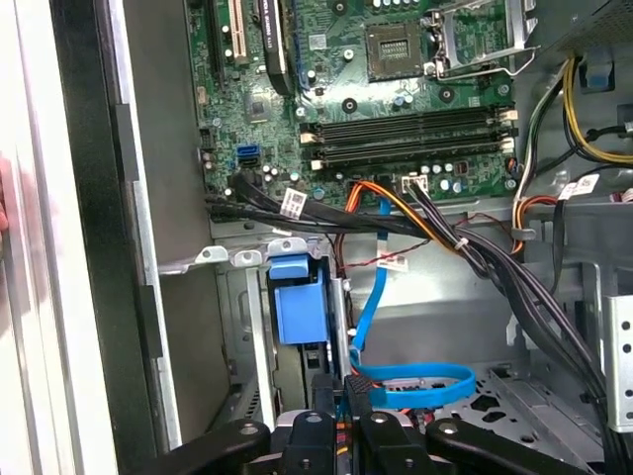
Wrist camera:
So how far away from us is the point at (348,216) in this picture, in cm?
24.6 centimetres
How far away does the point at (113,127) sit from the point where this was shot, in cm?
15.8 centimetres
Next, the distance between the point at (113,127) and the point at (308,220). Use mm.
126 millimetres
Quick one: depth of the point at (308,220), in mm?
251 millimetres
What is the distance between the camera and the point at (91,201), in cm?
15.9 centimetres
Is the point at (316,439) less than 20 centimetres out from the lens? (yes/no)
Yes
